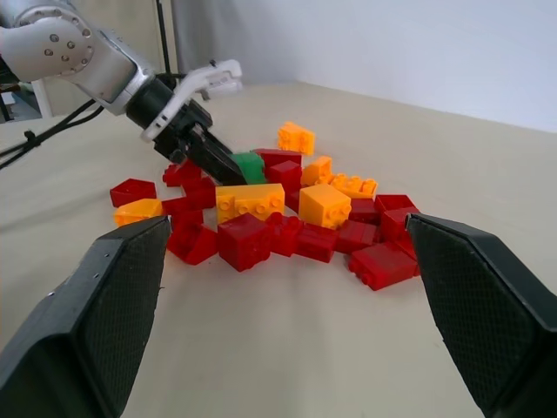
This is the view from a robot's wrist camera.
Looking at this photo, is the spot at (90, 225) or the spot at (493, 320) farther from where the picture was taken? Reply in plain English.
It would be the spot at (90, 225).
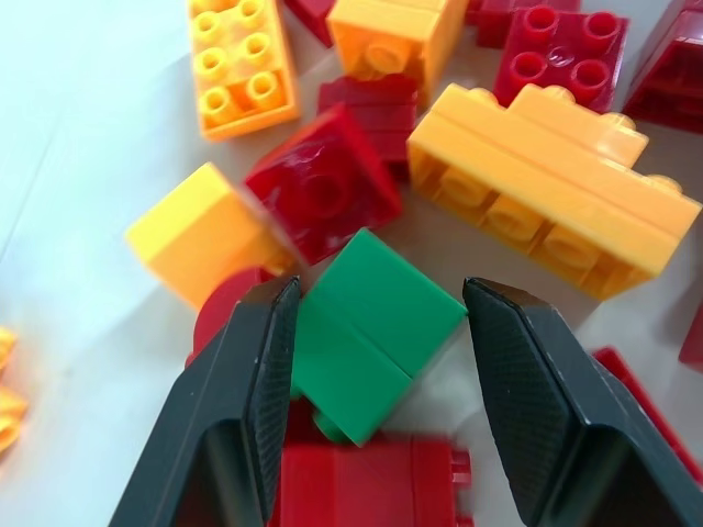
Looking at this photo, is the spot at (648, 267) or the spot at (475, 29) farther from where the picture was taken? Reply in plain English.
It would be the spot at (475, 29).
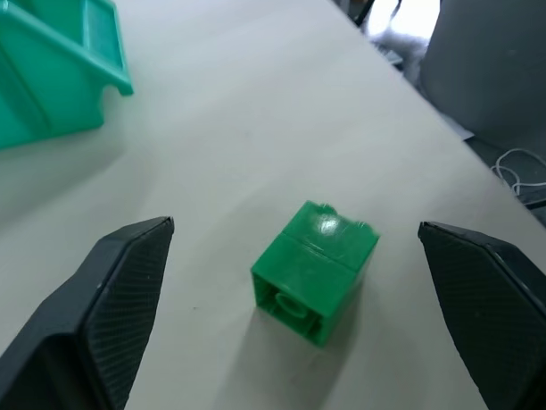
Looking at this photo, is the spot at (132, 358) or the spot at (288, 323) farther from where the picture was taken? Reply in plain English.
It would be the spot at (288, 323).
